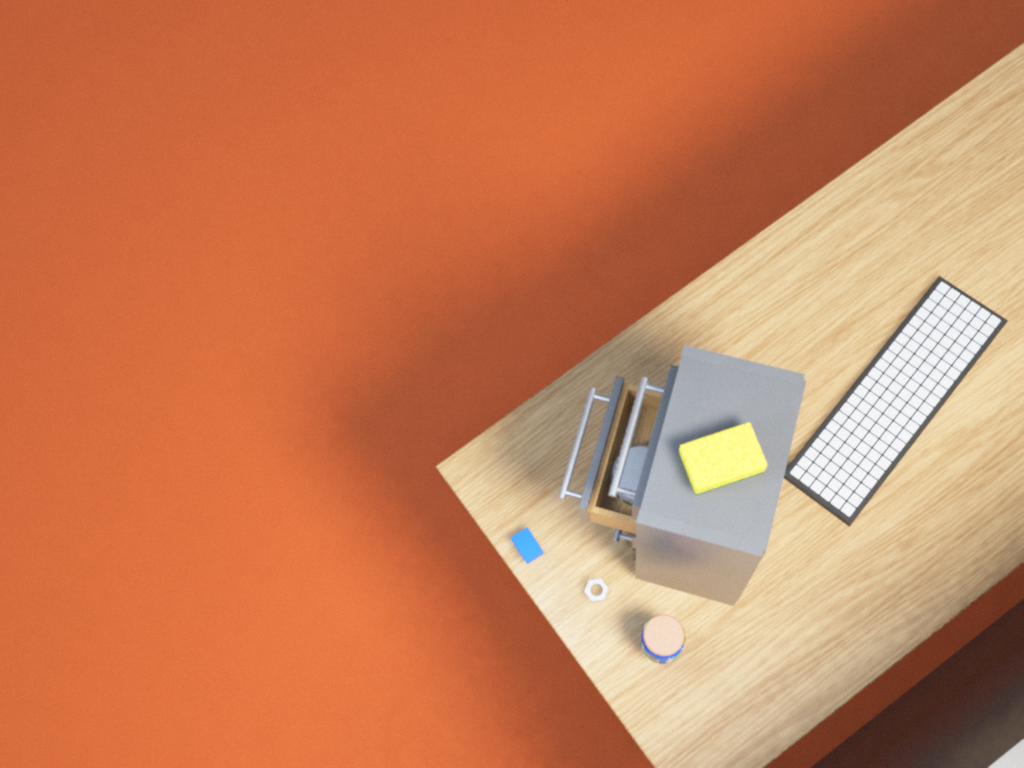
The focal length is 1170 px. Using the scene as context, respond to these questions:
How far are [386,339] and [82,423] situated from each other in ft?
2.60

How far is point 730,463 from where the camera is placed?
1.41 metres

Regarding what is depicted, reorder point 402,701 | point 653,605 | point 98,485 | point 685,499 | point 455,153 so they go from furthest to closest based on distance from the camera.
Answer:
point 455,153, point 98,485, point 402,701, point 653,605, point 685,499

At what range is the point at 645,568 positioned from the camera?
171.2 cm

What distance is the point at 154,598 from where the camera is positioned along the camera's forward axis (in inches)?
108.64

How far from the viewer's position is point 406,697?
8.622ft

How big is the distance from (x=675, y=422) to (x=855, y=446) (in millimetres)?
503

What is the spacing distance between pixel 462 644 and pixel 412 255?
3.251 ft

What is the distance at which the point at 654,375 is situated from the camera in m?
1.93

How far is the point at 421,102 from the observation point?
3.13m

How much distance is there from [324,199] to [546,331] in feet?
2.31

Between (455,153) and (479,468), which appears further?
(455,153)

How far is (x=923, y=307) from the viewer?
1.91 meters

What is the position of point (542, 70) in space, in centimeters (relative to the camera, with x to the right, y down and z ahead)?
(8.2, -84.1, 312.7)

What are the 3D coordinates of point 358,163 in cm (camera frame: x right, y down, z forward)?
(-40.7, -58.5, 308.9)

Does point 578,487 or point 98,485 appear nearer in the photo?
point 578,487

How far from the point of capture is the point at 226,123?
124.82 inches
